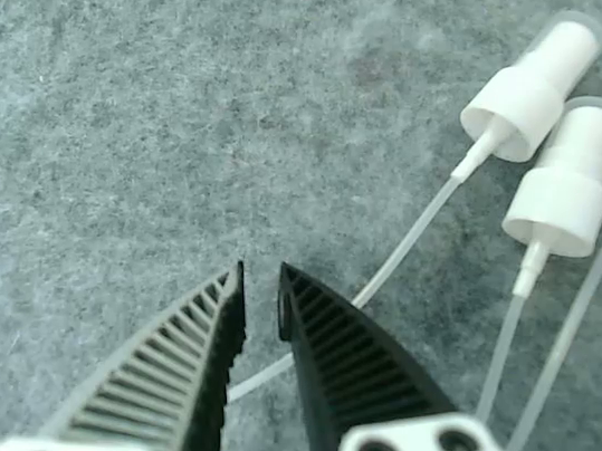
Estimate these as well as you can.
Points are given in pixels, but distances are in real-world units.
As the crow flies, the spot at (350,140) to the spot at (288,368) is 7 centimetres.
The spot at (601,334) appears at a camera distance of 14 centimetres.
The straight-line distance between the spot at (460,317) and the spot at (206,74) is 11 centimetres.
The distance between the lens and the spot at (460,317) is 14 centimetres.
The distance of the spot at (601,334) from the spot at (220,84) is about 13 centimetres.
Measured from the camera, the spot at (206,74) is 16 centimetres away.
